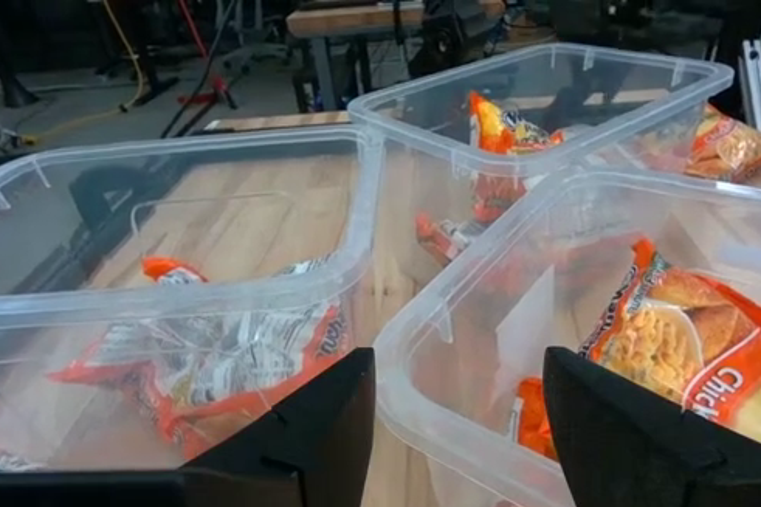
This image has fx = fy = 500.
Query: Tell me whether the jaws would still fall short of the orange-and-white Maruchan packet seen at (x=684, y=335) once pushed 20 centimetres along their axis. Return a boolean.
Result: false
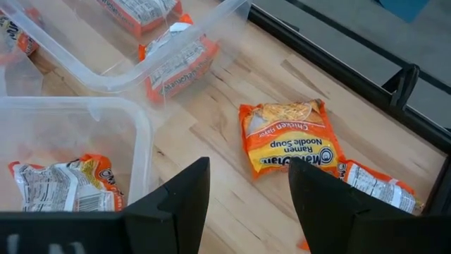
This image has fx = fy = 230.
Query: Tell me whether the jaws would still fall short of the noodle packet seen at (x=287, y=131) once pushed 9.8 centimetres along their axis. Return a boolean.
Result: true
